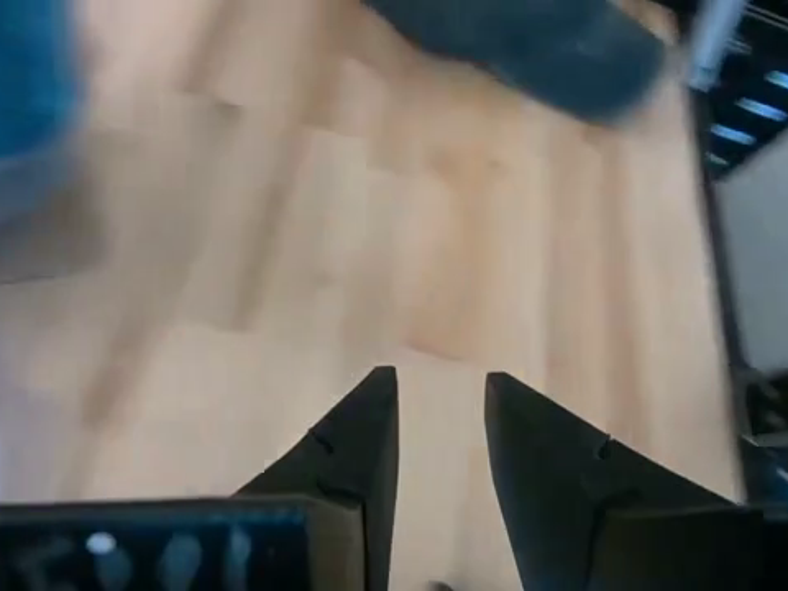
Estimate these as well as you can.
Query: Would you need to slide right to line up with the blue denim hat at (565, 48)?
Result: yes
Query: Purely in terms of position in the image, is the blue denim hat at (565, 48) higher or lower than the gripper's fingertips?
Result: higher
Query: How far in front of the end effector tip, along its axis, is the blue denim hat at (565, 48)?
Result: 13.8 in
